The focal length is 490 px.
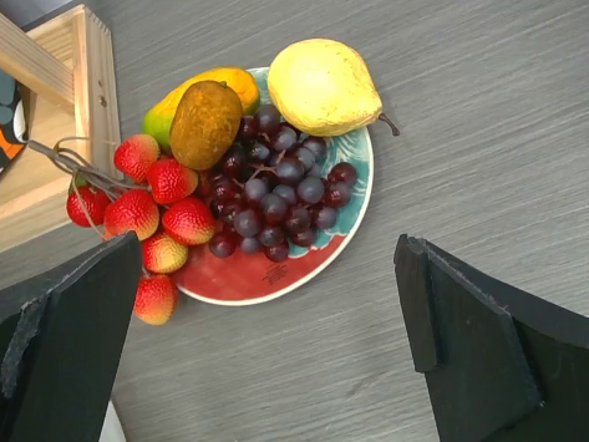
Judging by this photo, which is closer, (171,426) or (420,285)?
(420,285)

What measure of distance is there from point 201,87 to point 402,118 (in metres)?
0.17

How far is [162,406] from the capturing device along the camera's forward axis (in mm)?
392

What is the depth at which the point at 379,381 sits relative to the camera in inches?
13.74

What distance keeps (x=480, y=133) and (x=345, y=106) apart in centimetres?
11.9

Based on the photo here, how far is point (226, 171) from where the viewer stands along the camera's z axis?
37.2 cm

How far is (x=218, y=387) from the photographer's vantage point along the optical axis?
0.38 m

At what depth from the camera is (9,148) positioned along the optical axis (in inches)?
20.60

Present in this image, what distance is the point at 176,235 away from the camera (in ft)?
1.18

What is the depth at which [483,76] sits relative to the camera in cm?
39.8

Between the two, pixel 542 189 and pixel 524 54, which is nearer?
pixel 542 189

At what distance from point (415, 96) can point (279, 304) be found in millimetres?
207

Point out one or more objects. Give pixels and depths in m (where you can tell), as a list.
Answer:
- brown fruit (206, 125): 0.342 m
- orange-green mango (172, 103)
- red plate (263, 274): 0.381 m
- yellow lemon (323, 87): 0.335 m

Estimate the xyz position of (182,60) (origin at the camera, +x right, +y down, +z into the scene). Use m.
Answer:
(-0.121, -0.173, 0.512)

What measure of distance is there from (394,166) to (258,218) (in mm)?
126

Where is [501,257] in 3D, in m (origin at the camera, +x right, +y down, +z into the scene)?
(0.146, 0.025, 0.350)

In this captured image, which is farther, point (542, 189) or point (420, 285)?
point (542, 189)

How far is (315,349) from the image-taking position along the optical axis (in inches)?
14.56
